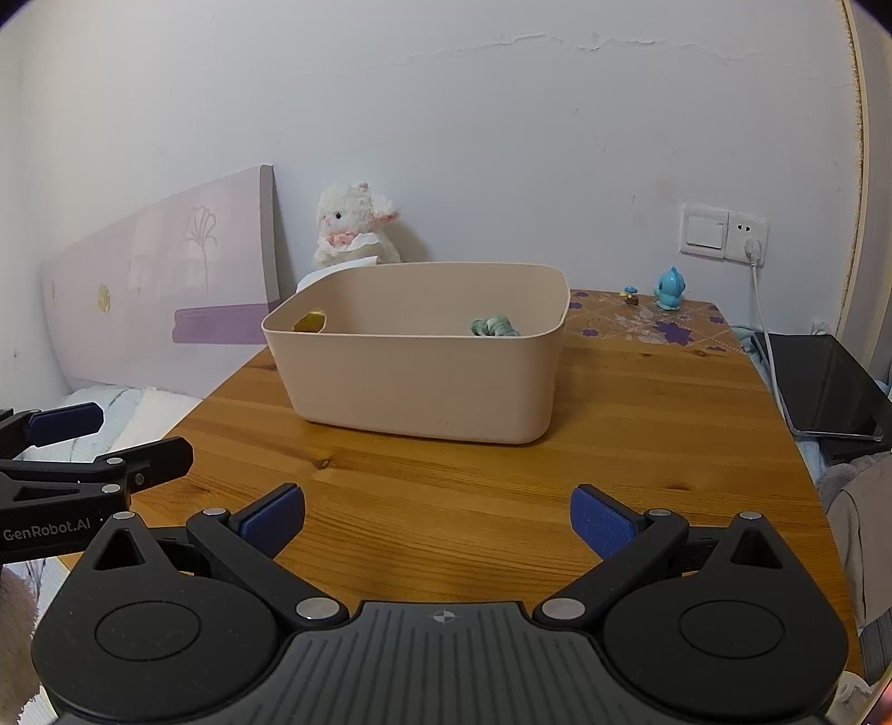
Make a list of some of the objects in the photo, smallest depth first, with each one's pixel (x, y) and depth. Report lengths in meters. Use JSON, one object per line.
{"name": "beige plastic storage bin", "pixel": [392, 348], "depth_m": 0.332}
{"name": "teal rope toy", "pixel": [497, 325], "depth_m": 0.426}
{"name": "yellow object", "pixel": [314, 321], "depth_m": 0.506}
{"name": "white charging cable", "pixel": [753, 249], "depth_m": 0.531}
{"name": "white wall socket", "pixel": [741, 227], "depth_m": 0.541}
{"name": "white light switch", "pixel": [703, 230], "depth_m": 0.571}
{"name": "blue figurine", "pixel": [668, 291], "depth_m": 0.594}
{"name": "white plush toy", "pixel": [350, 220], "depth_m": 0.647}
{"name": "pink headboard", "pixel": [174, 294], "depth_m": 0.877}
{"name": "yellow object", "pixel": [103, 302], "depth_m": 0.991}

